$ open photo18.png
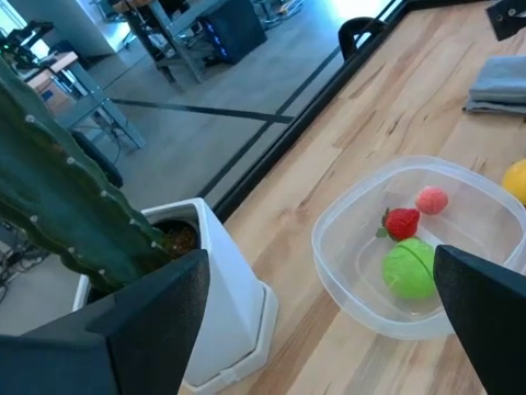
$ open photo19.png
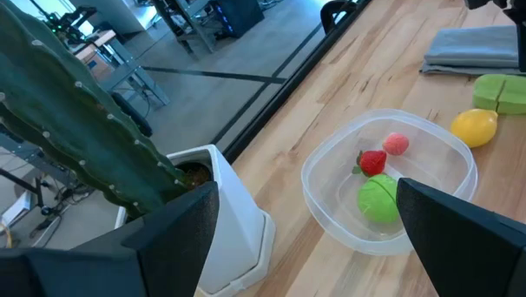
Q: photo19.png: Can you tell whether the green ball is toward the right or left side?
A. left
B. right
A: B
